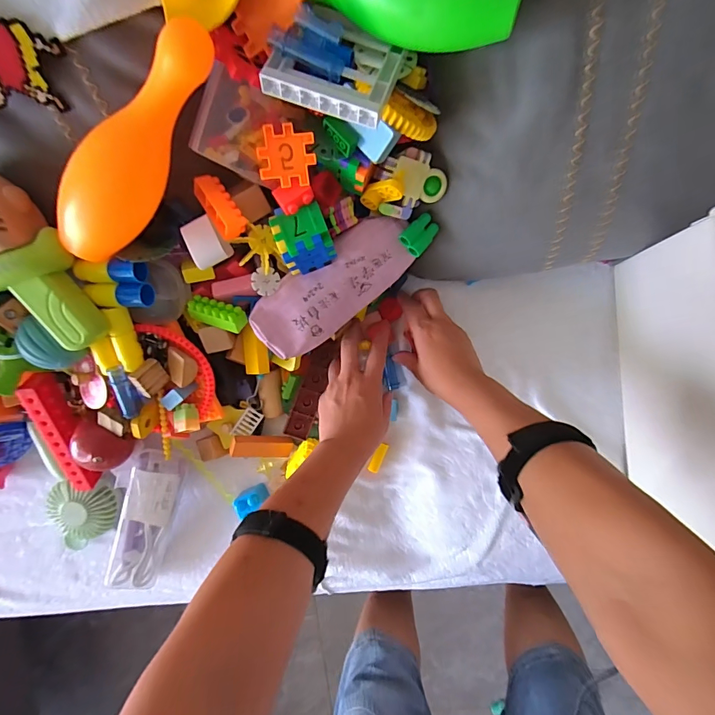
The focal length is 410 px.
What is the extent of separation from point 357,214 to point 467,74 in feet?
0.507

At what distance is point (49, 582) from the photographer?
1.845ft

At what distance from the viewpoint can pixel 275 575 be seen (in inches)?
10.84

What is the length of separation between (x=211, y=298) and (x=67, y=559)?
0.439 m

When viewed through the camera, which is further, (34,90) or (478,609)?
(478,609)

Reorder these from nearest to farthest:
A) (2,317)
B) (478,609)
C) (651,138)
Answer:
(651,138) < (2,317) < (478,609)

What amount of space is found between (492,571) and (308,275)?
45.2cm

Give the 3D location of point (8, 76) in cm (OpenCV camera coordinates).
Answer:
(-26.4, -21.2, 30.7)

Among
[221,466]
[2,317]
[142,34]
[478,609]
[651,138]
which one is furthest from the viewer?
[478,609]

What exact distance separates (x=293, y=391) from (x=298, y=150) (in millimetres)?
268

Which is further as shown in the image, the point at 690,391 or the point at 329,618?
the point at 329,618

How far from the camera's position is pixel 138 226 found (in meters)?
0.364

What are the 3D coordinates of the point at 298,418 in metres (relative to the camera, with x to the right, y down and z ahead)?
(-0.073, 0.077, 0.508)

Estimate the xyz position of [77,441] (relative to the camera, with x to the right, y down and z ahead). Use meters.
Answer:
(-0.303, 0.091, 0.439)

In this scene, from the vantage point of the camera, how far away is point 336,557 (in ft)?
1.793

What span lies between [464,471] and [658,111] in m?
0.416

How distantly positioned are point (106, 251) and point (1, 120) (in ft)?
0.399

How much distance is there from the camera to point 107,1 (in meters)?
0.288

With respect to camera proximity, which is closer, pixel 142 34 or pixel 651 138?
pixel 142 34

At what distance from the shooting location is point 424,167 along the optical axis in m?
0.386

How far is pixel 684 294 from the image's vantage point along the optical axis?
0.373 m

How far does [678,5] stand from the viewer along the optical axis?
0.293m

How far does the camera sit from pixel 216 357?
461mm
